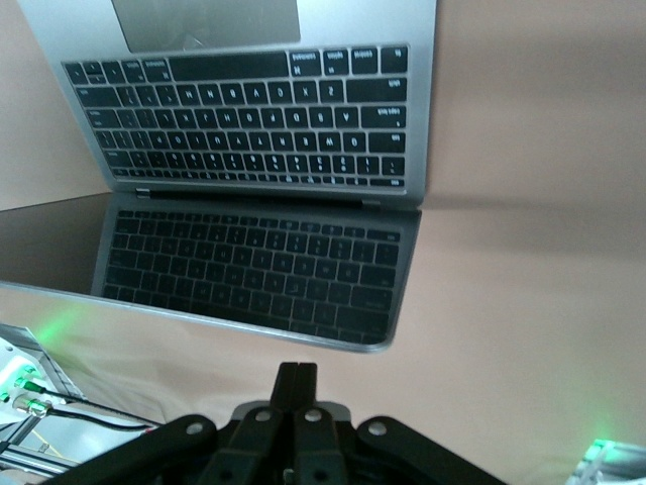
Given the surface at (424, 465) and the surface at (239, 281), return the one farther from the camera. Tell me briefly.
the surface at (239, 281)
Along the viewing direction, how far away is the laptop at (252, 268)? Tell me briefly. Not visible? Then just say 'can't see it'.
Maybe 26.9 cm.
